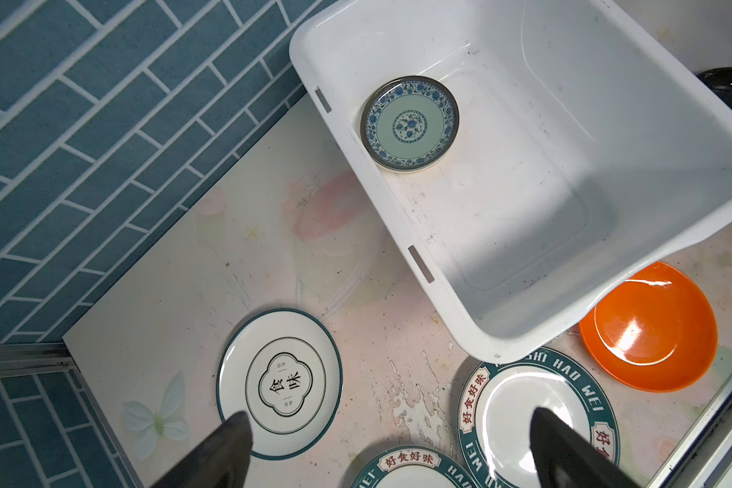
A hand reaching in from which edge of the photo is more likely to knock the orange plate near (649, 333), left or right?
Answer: right
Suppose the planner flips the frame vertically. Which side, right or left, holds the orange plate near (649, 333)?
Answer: right
